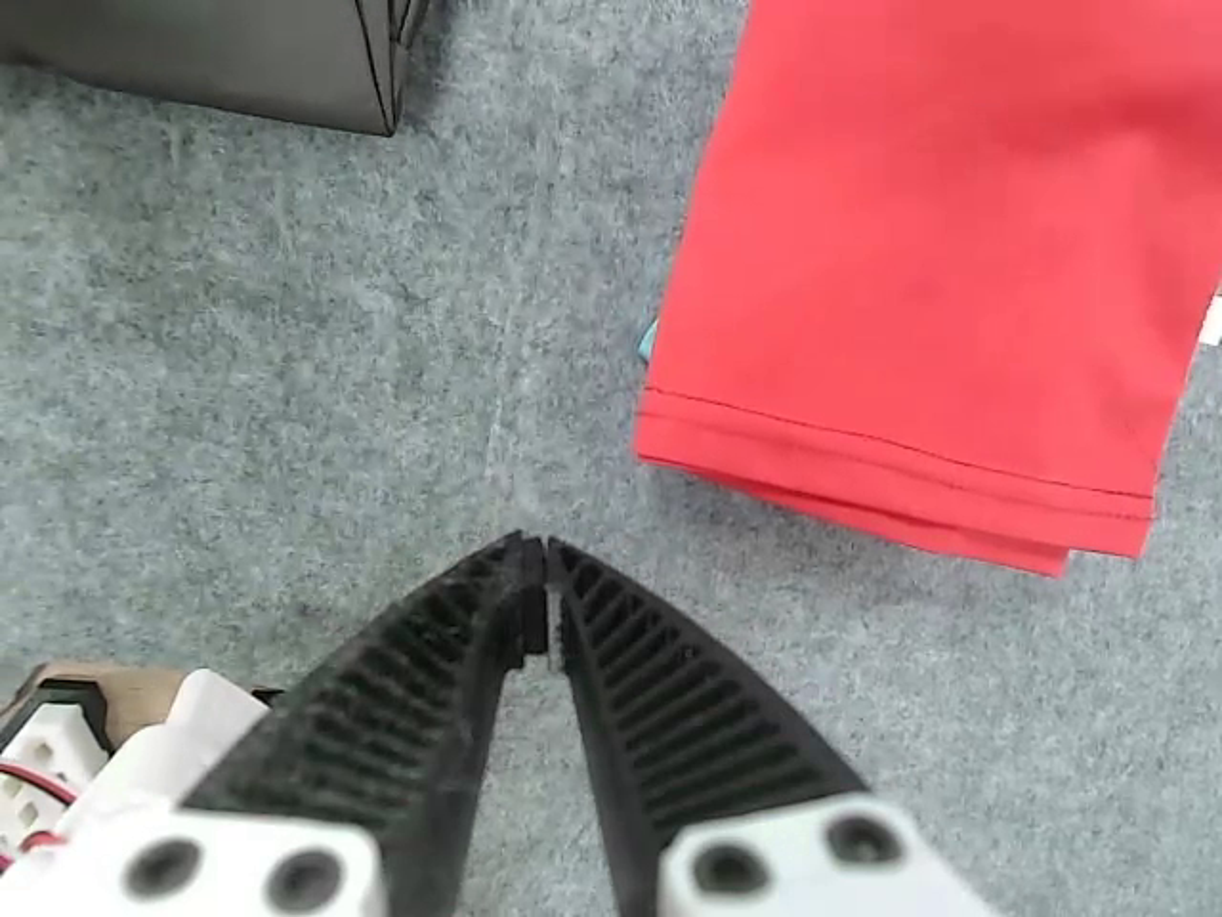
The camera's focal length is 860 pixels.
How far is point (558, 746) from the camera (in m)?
0.290
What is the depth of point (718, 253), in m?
0.229
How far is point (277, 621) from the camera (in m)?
0.257
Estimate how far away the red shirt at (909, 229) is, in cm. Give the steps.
Real size ≈ 14.5 cm
Endpoints: (700, 172), (1206, 312)
Size in the image = √((1206 − 700)² + (312 − 172)²) = 525 px
Distance = focal length × real size / size in the image = 860 × 14.5 / 525 = 23.8 cm
